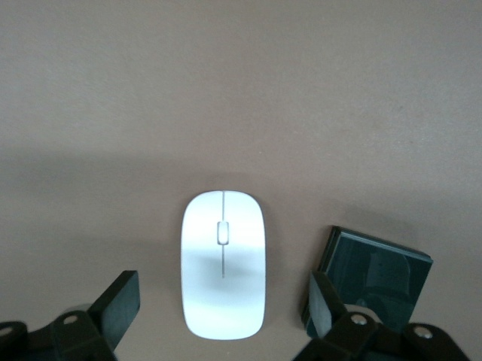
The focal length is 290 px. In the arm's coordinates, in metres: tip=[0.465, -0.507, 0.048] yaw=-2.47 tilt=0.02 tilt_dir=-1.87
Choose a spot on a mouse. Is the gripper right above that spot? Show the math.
Mouse: at (223, 240)
Going straight down, the gripper lands at: (226, 277)
Gap right in the picture ≈ -0.001 m
Gap up in the picture ≈ 0.024 m
Picture right, in the arm's axes = (cos(yaw), sin(yaw)) = (cos(-2.47), sin(-2.47)) = (-0.783, -0.622)
Picture up, in the arm's axes = (-sin(yaw), cos(yaw)) = (0.622, -0.783)
Move = gap right × picture right + gap up × picture up = -0.001 × (-0.783, -0.622) + 0.024 × (0.622, -0.783) = (0.016, -0.018) m
New position = tip + move = (0.465, -0.507) + (0.016, -0.018) = (0.481, -0.525) m
Distance to move = √(0.016² + (-0.018)²) = 0.024 m
Lined up (within 0.02 m)? 0.024 ≥ 0.02, so no
